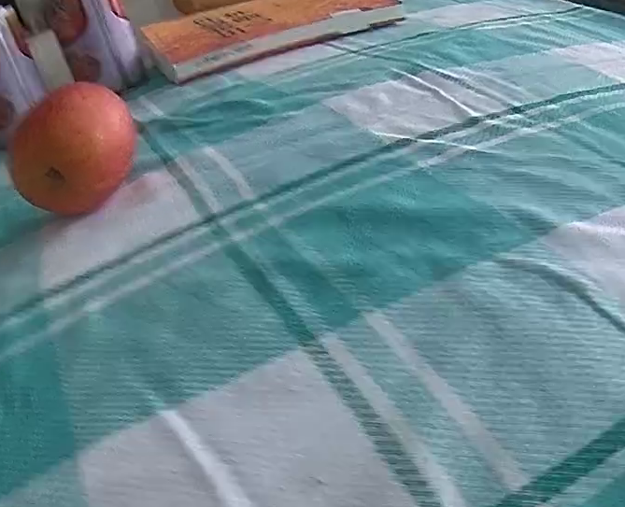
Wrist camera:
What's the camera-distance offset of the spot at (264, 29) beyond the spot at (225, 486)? 31.4cm
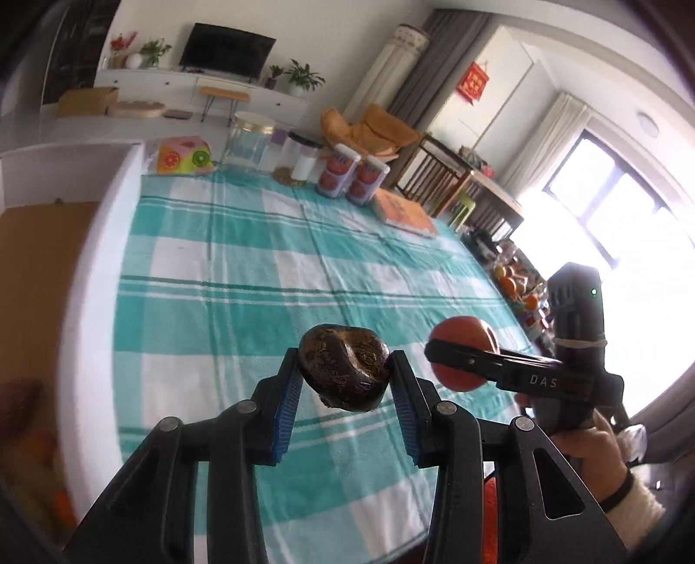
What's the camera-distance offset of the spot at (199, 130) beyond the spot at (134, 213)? 135.7cm
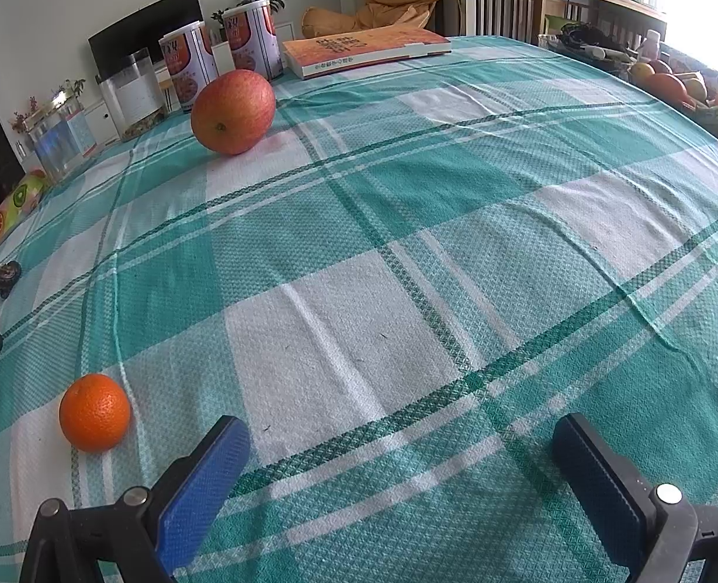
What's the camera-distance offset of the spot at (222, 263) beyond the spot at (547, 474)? 8.8cm
